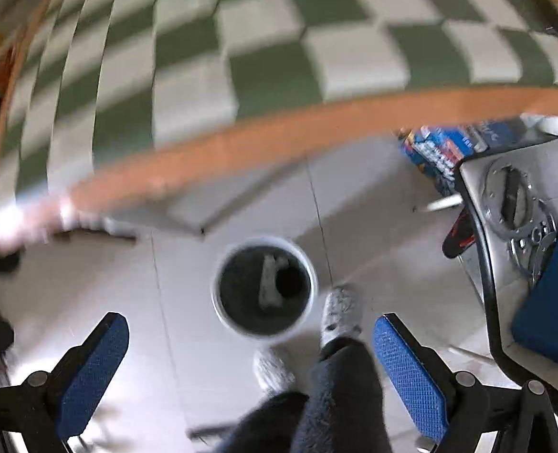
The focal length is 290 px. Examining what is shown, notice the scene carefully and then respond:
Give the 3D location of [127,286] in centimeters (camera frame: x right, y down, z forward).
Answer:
(-57.8, 23.1, 100.5)

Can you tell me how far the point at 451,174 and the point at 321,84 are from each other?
72.0cm

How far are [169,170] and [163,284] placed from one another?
0.839 meters

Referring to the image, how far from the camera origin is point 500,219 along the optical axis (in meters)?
0.443

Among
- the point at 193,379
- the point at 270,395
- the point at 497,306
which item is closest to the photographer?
the point at 497,306

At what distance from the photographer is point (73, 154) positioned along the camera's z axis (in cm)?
24.7

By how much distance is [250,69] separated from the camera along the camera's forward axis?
9.00 inches

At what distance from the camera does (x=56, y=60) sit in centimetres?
28.5

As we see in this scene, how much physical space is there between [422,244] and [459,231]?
149 mm

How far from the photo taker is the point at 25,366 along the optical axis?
3.378 feet

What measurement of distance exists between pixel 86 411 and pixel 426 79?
0.993 feet

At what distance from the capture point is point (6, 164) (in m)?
0.271

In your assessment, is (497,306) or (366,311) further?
(366,311)

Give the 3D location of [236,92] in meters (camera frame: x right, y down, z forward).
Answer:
(-0.034, -0.112, 0.227)

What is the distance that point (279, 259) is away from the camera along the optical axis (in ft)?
2.836

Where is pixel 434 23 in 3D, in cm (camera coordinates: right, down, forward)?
(16.3, -20.4, 21.3)

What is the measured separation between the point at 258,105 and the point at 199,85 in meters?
0.061

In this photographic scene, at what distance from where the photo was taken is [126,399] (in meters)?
0.941

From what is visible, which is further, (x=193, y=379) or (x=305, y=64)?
(x=193, y=379)

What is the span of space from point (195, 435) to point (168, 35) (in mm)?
1180

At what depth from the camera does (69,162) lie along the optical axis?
246mm

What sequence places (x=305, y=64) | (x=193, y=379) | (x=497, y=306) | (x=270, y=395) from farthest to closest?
(x=193, y=379)
(x=270, y=395)
(x=497, y=306)
(x=305, y=64)

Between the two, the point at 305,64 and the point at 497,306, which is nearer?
the point at 305,64
